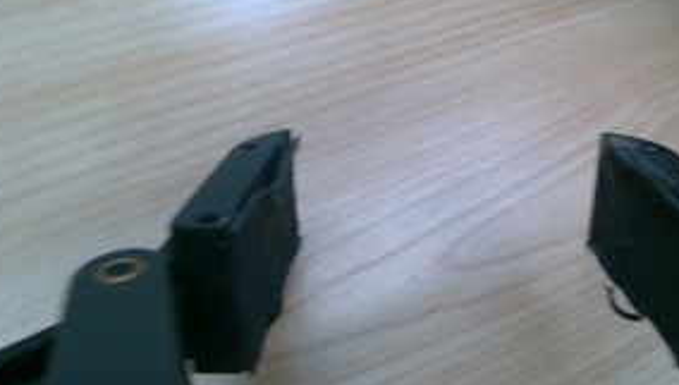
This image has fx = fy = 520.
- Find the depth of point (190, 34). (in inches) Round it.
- Around 6in.
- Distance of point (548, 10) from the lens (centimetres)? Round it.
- Its depth is about 16cm.
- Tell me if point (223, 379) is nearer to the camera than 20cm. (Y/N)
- Y
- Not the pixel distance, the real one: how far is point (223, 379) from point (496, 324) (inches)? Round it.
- Looks like 2in.
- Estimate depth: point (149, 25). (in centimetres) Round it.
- 15cm, roughly.
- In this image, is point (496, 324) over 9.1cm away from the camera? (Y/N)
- Y
